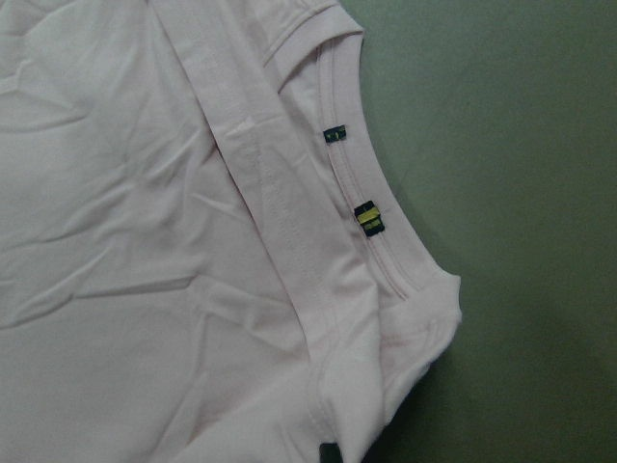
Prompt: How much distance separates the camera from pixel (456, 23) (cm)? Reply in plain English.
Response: The estimated depth of pixel (456, 23) from the camera is 24.4 cm.

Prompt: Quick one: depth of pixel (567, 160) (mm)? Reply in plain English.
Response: Pixel (567, 160) lies at roughly 233 mm from the camera.

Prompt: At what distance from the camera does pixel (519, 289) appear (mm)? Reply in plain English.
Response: In this image, the depth of pixel (519, 289) is roughly 230 mm.

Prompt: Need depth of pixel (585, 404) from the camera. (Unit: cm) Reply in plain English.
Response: The camera is separated from pixel (585, 404) by 22.2 cm.

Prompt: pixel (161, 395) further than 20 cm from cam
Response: Yes

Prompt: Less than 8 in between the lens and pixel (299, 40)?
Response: No

